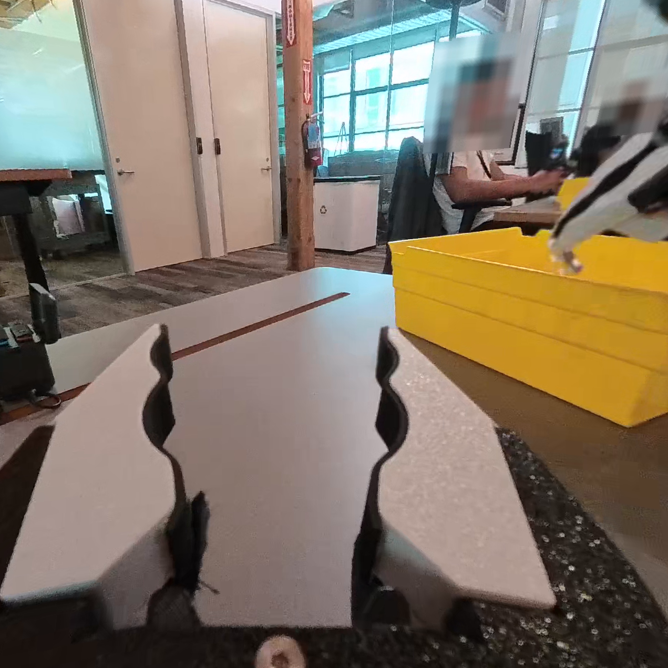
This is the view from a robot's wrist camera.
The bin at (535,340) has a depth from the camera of 0.38 meters.
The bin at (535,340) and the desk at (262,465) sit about 0.25 meters from each other.
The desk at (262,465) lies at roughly 0.28 meters from the camera.
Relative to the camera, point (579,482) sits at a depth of 0.28 meters.
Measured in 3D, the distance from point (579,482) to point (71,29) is 4.47 meters.
